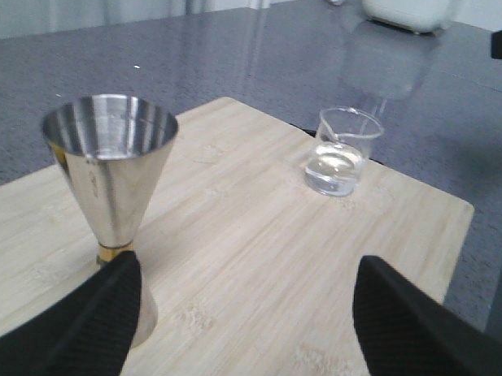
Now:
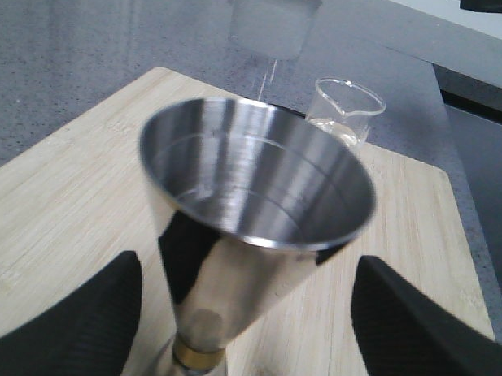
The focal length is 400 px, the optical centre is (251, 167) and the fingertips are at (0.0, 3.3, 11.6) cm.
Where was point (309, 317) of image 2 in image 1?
[250, 284]
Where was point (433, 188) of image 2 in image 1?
[446, 217]
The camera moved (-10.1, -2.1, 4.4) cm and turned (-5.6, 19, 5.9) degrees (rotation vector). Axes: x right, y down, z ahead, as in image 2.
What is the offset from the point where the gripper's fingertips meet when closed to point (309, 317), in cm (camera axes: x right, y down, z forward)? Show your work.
Same point in image 1: (250, 284)
Lens distortion: small
Corrected for the turn = (250, 284) rotated by (5.6, -19, -5.9) degrees = (125, 254)
Parallax in x = 125 - 309 = -184 px
Pixels from centre = 125 - 251 = -126 px
Depth = (focal length * move right - pixels from centre * move ahead) / parallax = (400 * (-10.1) - (-126) * 4.4) / (-184) = (-4040 - (-554.4)) / (-184) = -3485.6 / (-184) = 18.9 cm
Right of the camera = (x - centre x) * depth / focal length = (309 - 251) * 18.9 / 400 = 2.7 cm
Down from the camera = (y - centre y) * depth / focal length = (317 - 167) * 18.9 / 400 = 7.1 cm
From the fingertips = (right, down, depth) - fingertips = (2.7, 7.1, 18.9) - (0.0, 3.3, 11.6) = (2.7, 3.8, 7.3) cm
Between the fingers? no
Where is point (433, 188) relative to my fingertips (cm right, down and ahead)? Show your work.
Same point in image 1: (446, 217)
Lens distortion: small
Corrected for the turn = (446, 217) rotated by (5.6, -19, -5.9) degrees = (301, 163)
Parallax in x = 301 - 433 = -132 px
Pixels from centre = 301 - 251 = 50 px
Depth = (focal length * move right - pixels from centre * move ahead) / parallax = (400 * (-10.1) - 50 * 4.4) / (-132) = (-4040 - 220) / (-132) = -4260 / (-132) = 32.3 cm
Right of the camera = (x - centre x) * depth / focal length = (433 - 251) * 32.3 / 400 = 14.7 cm
Down from the camera = (y - centre y) * depth / focal length = (188 - 167) * 32.3 / 400 = 1.7 cm
From the fingertips = (right, down, depth) - fingertips = (14.7, 1.7, 32.3) - (0.0, 3.3, 11.6) = (14.7, -1.6, 20.7) cm
Between the fingers? no
